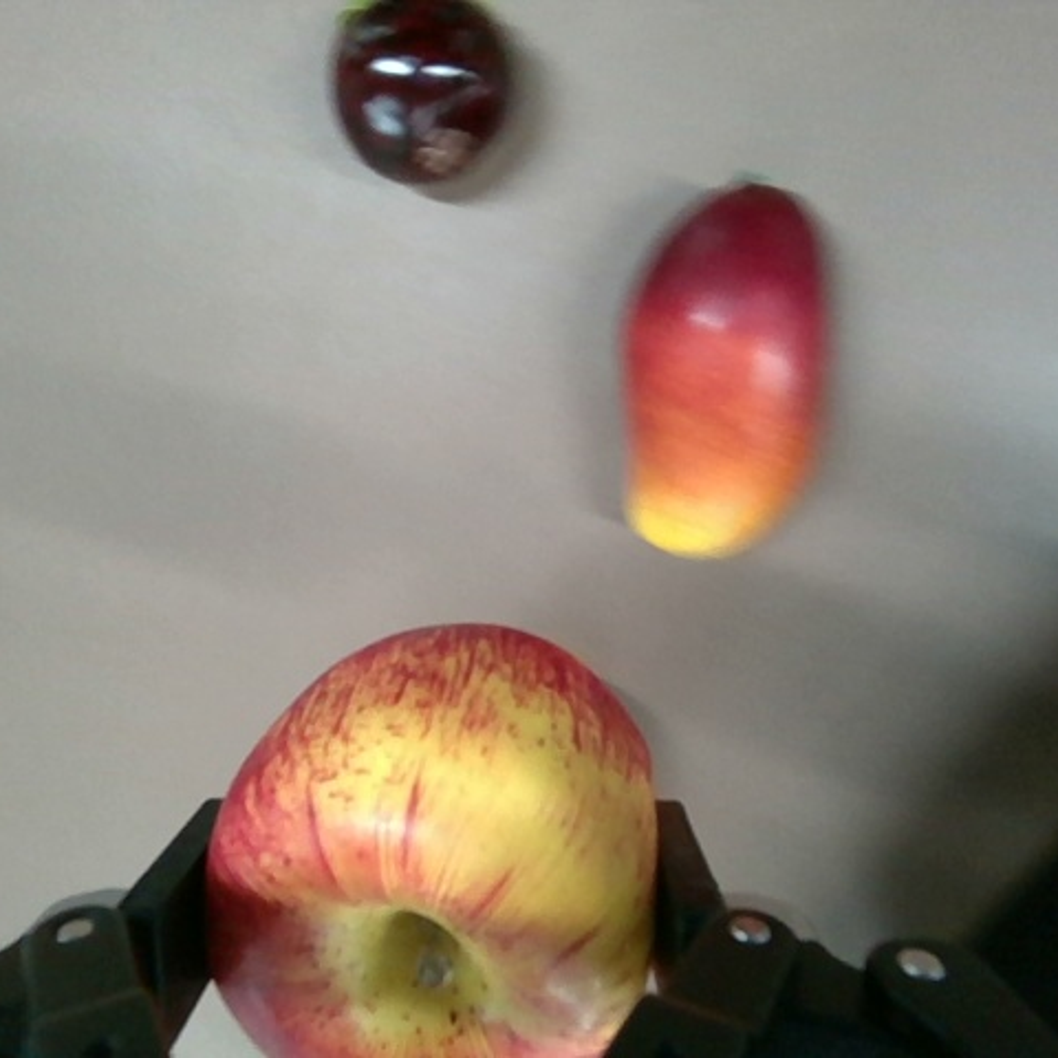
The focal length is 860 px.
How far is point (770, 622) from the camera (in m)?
0.335
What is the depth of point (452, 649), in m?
0.145
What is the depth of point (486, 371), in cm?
33.1
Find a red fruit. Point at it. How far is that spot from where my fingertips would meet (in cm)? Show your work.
Where the fingertips would meet: pixel (440, 861), depth ≈ 16.4 cm
Red fruit: pixel (422, 65), depth ≈ 26.4 cm
Ahead = object depth - fingertip depth = 26.4 - 16.4 = 10.0 cm
Right of the fingertips ≈ -1.2 cm
Down from the fingertips ≈ -21.0 cm
Distance = sqrt(ahead^2 + right^2 + down^2) = sqrt(10.0^2 + (-1.2)^2 + (-21.0)^2) = 23.3 cm
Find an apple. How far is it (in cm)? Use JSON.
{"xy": [435, 843], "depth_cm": 11.8}
